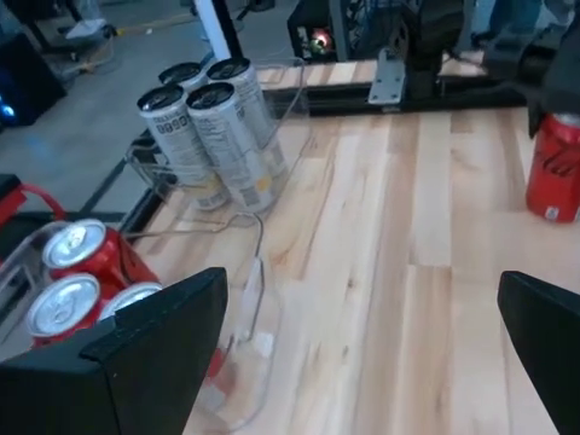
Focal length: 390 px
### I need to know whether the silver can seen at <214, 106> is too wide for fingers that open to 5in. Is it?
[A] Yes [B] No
[B] No

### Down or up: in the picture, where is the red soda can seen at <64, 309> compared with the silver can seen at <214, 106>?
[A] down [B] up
[A] down

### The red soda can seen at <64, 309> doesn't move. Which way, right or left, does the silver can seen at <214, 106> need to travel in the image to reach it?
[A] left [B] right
[A] left

